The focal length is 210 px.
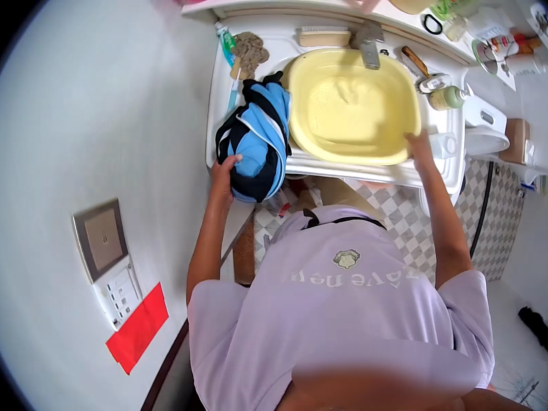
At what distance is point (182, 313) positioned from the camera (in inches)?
15.51

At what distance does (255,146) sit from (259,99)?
0.392ft

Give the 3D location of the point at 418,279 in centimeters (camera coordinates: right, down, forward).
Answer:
(17.4, 8.9, 20.1)

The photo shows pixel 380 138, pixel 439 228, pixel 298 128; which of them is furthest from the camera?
pixel 380 138

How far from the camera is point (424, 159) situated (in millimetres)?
385

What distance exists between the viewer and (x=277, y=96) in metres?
0.447

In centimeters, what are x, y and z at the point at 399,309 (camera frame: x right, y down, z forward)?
(13.0, 11.0, 17.4)

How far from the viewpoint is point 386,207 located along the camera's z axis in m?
1.382

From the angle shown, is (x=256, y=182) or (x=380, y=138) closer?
(x=256, y=182)

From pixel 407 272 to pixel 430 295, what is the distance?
1.76 inches

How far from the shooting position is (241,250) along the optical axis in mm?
1544

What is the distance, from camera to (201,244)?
0.418 meters

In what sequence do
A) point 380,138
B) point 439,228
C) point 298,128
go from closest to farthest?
point 439,228 → point 298,128 → point 380,138

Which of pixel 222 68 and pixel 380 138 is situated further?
pixel 380 138

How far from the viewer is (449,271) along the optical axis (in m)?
0.286

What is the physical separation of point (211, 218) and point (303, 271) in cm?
24.7

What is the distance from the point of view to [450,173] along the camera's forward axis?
0.506 m

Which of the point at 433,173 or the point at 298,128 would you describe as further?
the point at 298,128

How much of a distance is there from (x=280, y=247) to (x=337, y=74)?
53.9cm

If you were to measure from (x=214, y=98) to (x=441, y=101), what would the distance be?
0.662m

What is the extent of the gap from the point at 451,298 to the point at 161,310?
495mm

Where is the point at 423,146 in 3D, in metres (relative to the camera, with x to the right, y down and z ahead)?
(0.356, -0.150, 0.400)

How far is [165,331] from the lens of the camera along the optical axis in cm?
33.0
